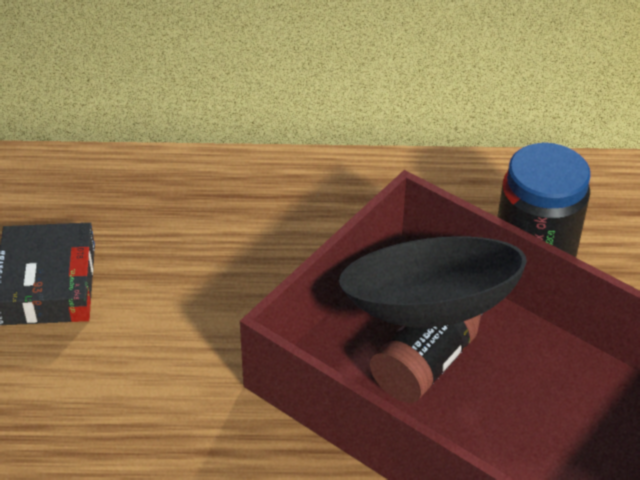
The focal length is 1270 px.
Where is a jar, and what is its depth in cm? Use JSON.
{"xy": [547, 194], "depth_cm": 93.9}
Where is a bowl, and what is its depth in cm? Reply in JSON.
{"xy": [434, 280], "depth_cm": 95.6}
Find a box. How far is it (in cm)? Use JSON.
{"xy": [46, 273], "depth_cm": 98.2}
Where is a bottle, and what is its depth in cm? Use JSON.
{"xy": [419, 357], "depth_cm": 90.5}
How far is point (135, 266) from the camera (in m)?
1.027
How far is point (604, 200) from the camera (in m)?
1.085
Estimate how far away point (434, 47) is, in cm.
232.8
